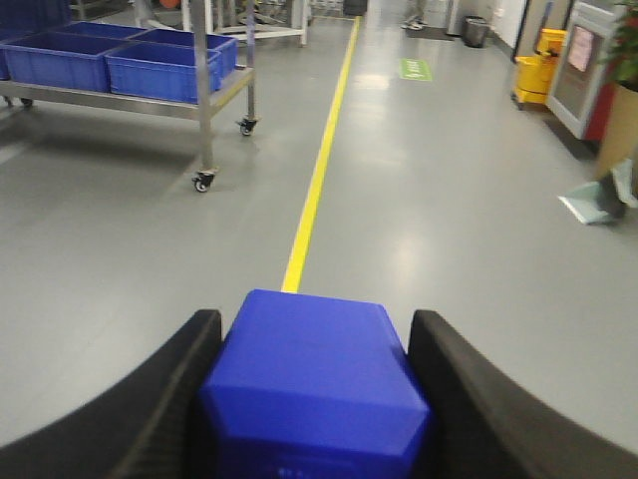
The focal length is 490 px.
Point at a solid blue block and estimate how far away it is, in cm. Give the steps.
Position in the image: (311, 394)
Opposite edges: (203, 384), (415, 384)
Size in the image = 415 - 203 = 212 px
Actual size ≈ 4.4 cm
Distance = focal length · actual size / size in the image = 490 · 4.4 / 212 = 10.2 cm
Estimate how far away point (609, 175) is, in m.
2.372
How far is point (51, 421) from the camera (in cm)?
121.3
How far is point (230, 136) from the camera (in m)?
2.829
